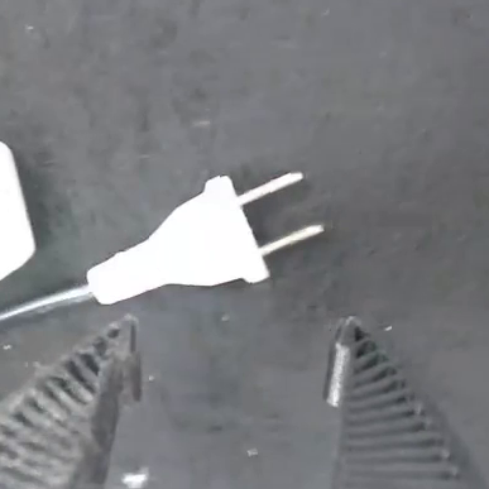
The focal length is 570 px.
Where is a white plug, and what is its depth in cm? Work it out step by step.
Location: (205, 245)
Endpoints: (197, 195), (210, 285)
Apparent size = √((210 − 197)² + (285 − 195)²) = 91 px
Actual size ≈ 2.1 cm
Distance = focal length × actual size ÷ apparent size = 570 × 2.1 ÷ 91 = 13.2 cm
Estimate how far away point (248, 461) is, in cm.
15.1
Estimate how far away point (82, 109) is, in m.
0.13
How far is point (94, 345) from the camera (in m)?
0.12
